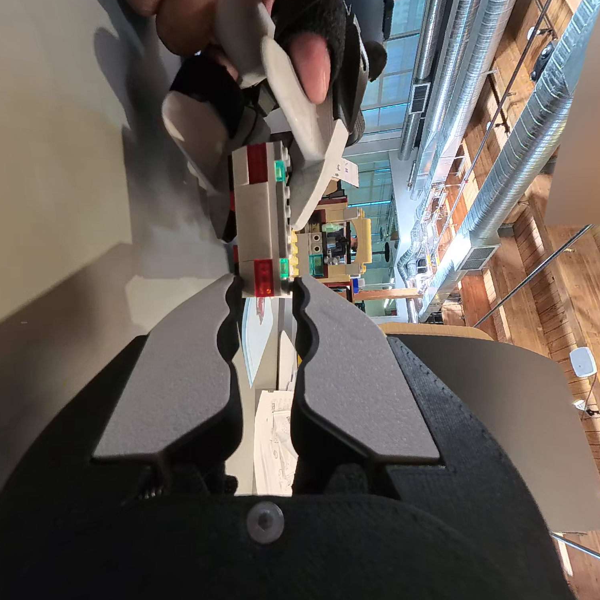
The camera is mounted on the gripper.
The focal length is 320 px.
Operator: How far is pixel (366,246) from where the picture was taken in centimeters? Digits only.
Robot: 24.3
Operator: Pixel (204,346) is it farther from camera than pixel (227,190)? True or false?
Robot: False.
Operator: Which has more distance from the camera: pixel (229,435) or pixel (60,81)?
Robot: pixel (60,81)
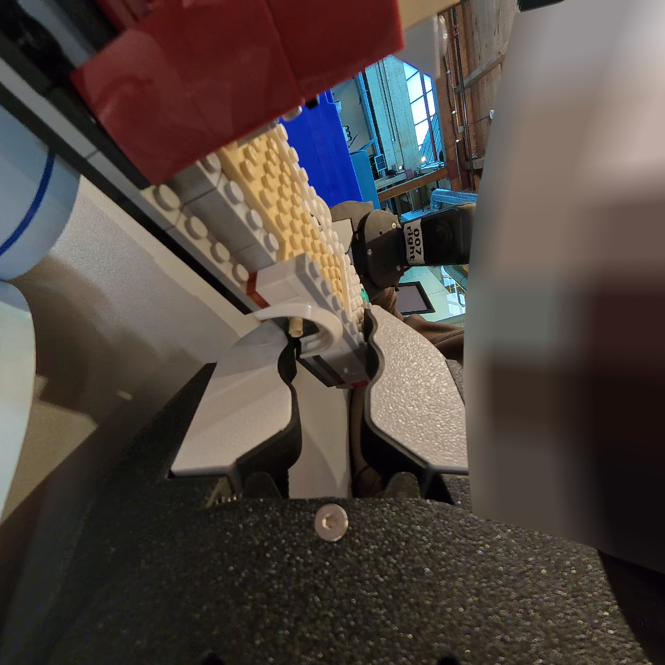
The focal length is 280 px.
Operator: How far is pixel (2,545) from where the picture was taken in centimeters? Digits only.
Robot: 6.0
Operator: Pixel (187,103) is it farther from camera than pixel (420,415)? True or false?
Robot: False.
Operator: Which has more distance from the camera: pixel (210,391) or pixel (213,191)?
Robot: pixel (210,391)
